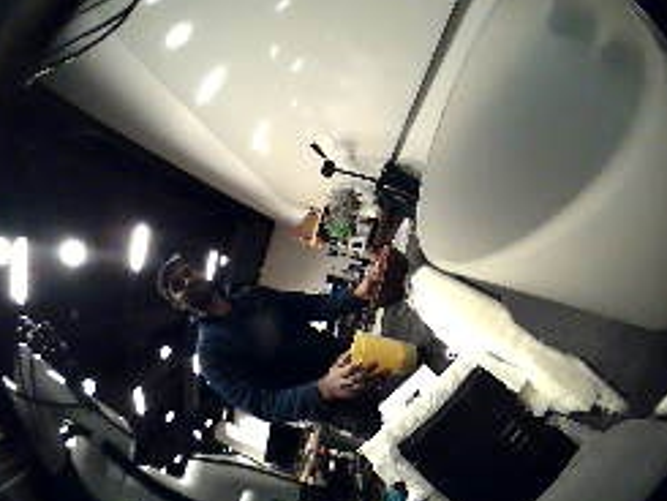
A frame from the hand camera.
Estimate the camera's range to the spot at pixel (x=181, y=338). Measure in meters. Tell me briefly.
Estimated at 3.8 m.

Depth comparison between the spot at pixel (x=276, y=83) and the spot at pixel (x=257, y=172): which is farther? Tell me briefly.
The spot at pixel (x=257, y=172).

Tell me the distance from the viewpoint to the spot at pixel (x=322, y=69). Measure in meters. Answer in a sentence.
I'd say 0.6 m.

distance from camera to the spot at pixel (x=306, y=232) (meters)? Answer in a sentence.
That's 2.7 m.

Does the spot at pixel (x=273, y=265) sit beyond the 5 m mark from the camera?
yep

